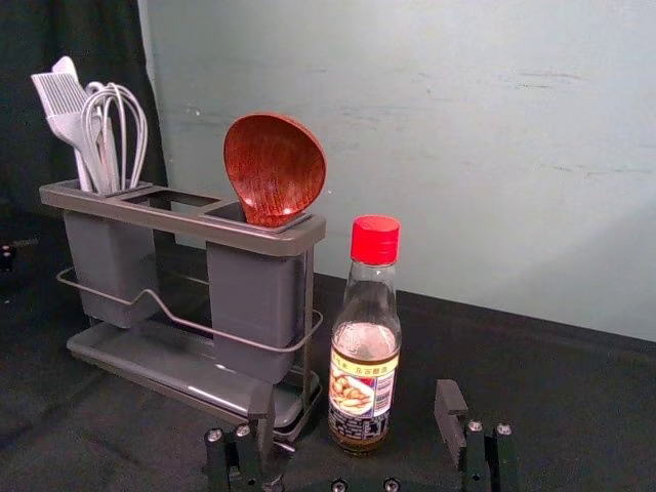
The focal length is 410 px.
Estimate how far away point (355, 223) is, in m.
0.24
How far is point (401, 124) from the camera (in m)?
0.75
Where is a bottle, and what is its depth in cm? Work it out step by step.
Location: (365, 347)
Endpoints: (332, 332), (400, 336)
Size in pixels = √((400 - 332)² + (336 - 332)²) = 68 px
Real size ≈ 4.4 cm
Distance from the camera = focal length · real size / size in pixels = 410 · 4.4 / 68 = 26.5 cm
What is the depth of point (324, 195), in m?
0.86
